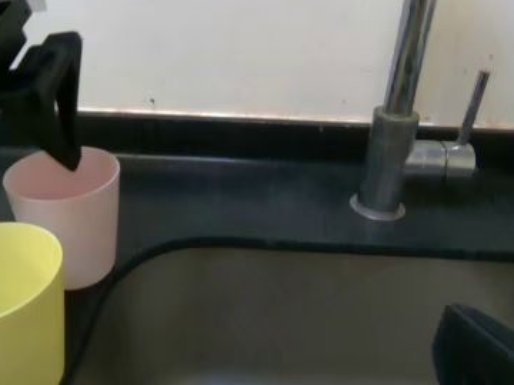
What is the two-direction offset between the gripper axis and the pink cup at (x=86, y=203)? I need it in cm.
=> Move 8.2 centimeters to the left and 9.2 centimeters down.
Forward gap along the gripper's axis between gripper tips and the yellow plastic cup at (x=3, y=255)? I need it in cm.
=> 13.6 centimeters or so.
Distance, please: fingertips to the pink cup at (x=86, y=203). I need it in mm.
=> Around 216 millimeters, I'd say.
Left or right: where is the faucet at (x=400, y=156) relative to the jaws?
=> My answer: right.
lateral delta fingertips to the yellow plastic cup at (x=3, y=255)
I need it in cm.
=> It's 12.1 centimeters to the left.
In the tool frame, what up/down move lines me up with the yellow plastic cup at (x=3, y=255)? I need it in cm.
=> Move the gripper 10.1 centimeters down.
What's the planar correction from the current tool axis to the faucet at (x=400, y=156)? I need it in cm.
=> To center the faucet at (x=400, y=156) on the tool axis, the gripper moves 15.6 centimeters to the right and 11.1 centimeters down.
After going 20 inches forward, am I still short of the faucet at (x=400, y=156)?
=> no
